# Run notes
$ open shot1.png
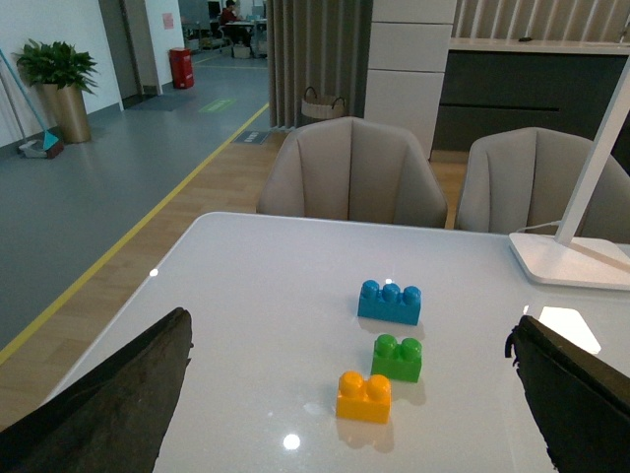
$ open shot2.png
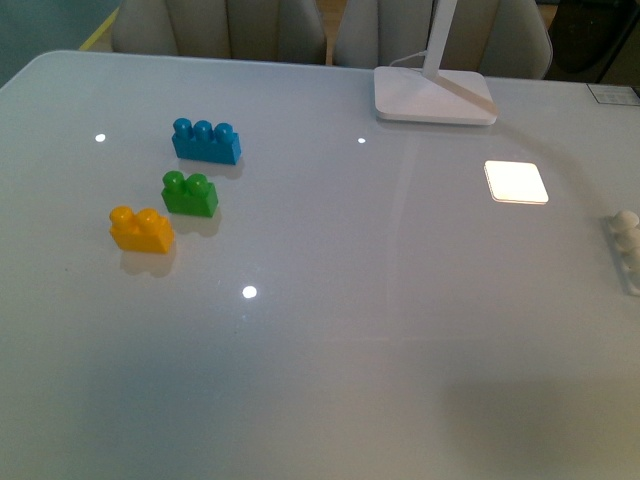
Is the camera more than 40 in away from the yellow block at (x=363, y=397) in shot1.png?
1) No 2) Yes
1
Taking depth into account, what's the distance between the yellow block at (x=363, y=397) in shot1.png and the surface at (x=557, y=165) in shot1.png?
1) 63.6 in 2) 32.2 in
2
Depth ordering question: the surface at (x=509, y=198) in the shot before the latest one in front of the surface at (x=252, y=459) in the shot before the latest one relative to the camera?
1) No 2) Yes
1
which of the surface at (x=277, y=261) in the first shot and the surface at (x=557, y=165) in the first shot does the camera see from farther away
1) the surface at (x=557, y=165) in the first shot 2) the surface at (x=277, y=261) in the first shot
1
